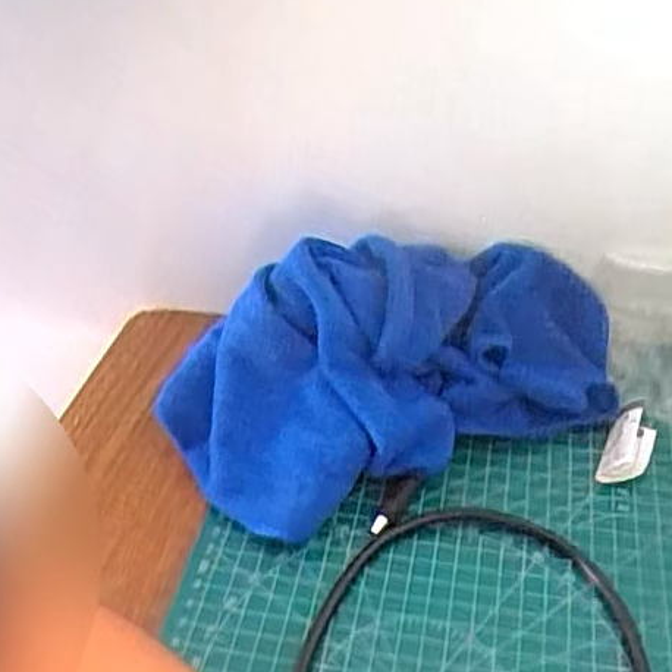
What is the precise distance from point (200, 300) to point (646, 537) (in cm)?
35.9

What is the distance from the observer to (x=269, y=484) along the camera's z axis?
0.435 meters

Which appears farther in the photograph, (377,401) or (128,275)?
(128,275)

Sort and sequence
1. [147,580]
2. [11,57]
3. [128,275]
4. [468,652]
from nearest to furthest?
[468,652]
[147,580]
[11,57]
[128,275]

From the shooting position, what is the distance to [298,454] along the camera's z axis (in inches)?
17.11

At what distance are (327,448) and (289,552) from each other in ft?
0.175

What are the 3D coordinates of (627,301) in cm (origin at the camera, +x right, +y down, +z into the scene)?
(16.8, -2.0, 51.2)

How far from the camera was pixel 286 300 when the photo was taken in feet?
1.480

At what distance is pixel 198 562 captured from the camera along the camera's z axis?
0.419m

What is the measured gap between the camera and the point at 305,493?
428 millimetres

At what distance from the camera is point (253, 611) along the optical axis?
397mm

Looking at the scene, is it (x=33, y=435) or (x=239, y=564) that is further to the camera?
(x=33, y=435)

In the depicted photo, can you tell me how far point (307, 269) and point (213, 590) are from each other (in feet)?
0.539

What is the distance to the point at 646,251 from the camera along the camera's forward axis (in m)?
0.503

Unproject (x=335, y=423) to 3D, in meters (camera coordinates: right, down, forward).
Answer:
(0.000, 0.043, 0.435)

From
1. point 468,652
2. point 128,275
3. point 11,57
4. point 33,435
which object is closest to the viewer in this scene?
point 468,652

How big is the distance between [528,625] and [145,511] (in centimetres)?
19.6

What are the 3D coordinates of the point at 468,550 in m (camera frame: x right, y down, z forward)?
(0.062, 0.101, 0.413)

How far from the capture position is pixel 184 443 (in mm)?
474

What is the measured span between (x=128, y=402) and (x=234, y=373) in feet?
0.346

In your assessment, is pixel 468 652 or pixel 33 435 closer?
pixel 468 652

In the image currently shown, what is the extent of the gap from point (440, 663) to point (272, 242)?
0.302 metres

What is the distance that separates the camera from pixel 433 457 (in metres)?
0.441
